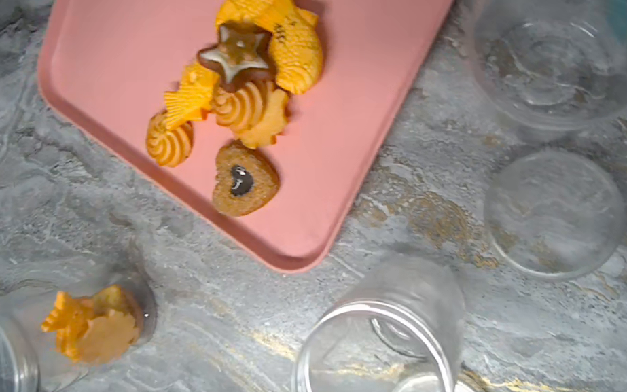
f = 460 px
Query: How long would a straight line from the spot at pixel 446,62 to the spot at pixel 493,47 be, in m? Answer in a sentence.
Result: A straight line from the spot at pixel 446,62 to the spot at pixel 493,47 would be 0.026 m long.
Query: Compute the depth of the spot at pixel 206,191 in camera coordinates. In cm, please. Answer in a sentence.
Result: The distance between the lens and the spot at pixel 206,191 is 34.2 cm.
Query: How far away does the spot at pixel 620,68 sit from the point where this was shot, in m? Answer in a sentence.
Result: Along the camera's viewing axis, the spot at pixel 620,68 is 0.249 m out.
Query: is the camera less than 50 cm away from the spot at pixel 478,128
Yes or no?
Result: yes
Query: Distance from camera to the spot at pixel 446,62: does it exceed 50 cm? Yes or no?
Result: no
